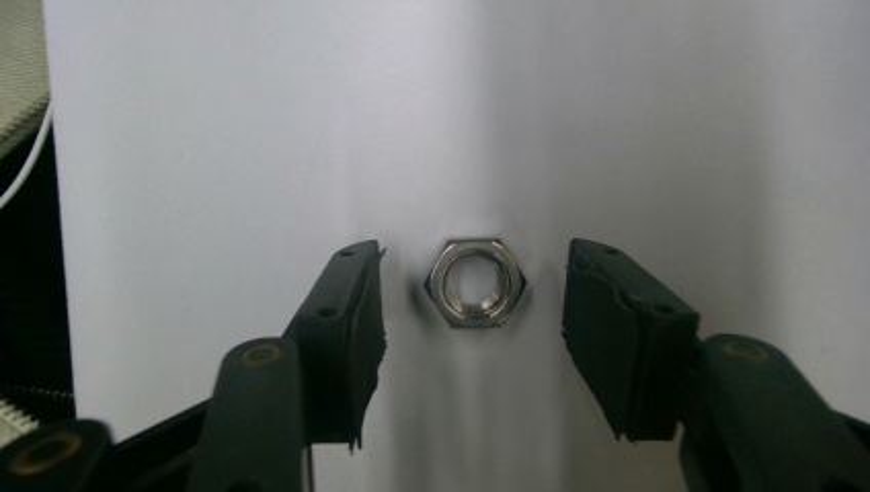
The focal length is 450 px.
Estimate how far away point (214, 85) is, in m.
0.111
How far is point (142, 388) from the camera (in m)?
0.114
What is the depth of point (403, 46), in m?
0.110
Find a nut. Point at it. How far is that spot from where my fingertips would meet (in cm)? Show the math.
Where the fingertips would meet: pixel (469, 272), depth ~ 11.2 cm
Nut: pixel (487, 312), depth ~ 10.8 cm
Ahead = object depth - fingertip depth = 10.8 - 11.2 = -0.4 cm
Right of the fingertips ~ 0.4 cm
Down from the fingertips ~ 1.0 cm
Straight-line distance = sqrt(ahead**2 + right**2 + down**2) = sqrt((-0.4)**2 + 0.4**2 + 1.0**2) = 1.1 cm
